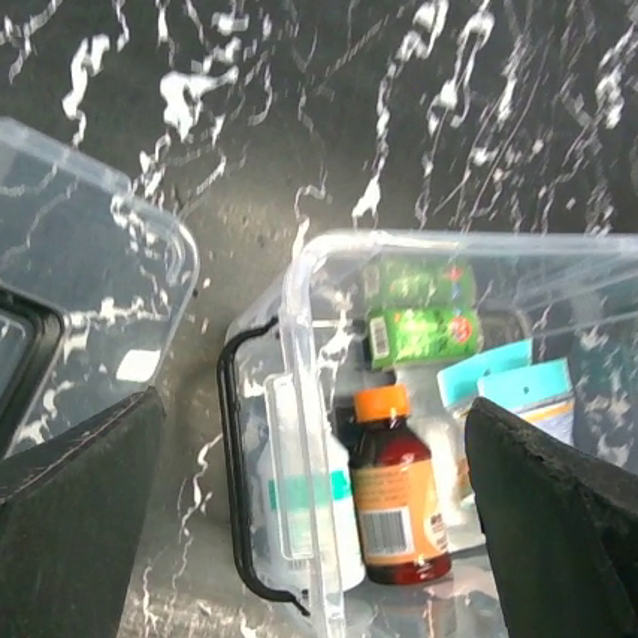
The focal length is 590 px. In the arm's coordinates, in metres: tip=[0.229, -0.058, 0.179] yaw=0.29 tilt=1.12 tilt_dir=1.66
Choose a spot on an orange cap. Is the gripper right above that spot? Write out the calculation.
Orange cap: at (377, 404)
Where the gripper would land: (192, 432)
Offset right in the image ≈ 0.090 m
Offset up in the image ≈ 0.015 m
Image right, in the arm's axes = (cos(yaw), sin(yaw)) = (cos(0.29), sin(0.29)) = (0.958, 0.286)
Image up, in the arm's axes = (-sin(yaw), cos(yaw)) = (-0.286, 0.958)
Move = offset right * image right + offset up * image up = 0.090 * (0.958, 0.286) + 0.015 * (-0.286, 0.958) = (0.082, 0.040) m
Goal = tip + move = (0.229, -0.058) + (0.082, 0.040) = (0.311, -0.018) m
Distance to move = sqrt(0.082^2 + 0.040^2) = 0.091 m
Lined up (within 0.02 m)? 0.091 >= 0.02, so no
